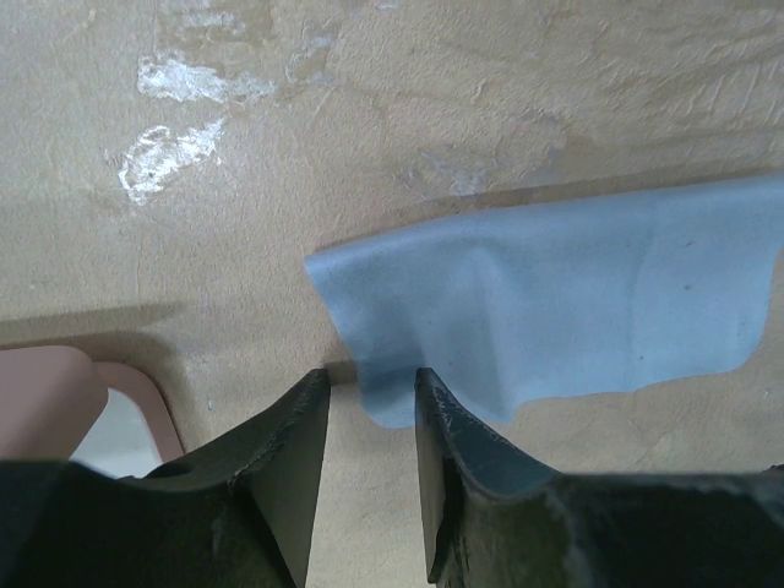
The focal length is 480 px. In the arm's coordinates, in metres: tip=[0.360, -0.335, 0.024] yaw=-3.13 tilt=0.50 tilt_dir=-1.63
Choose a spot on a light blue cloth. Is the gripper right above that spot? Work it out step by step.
Light blue cloth: pixel (632, 290)
Where the gripper would land: (371, 373)
Gap right in the image ≈ 0.079 m
Gap up in the image ≈ 0.028 m
Image right, in the arm's axes = (cos(yaw), sin(yaw)) = (cos(-3.13), sin(-3.13)) = (-1.000, -0.012)
Image up, in the arm's axes = (-sin(yaw), cos(yaw)) = (0.012, -1.000)
Move = gap right × image right + gap up × image up = 0.079 × (-1.000, -0.012) + 0.028 × (0.012, -1.000) = (-0.079, -0.029) m
Goal = tip + move = (0.360, -0.335) + (-0.079, -0.029) = (0.281, -0.364) m
Length of the move = √((-0.079)² + (-0.029)²) = 0.084 m
Lined up (within 0.02 m)? 0.084 ≥ 0.02, so no
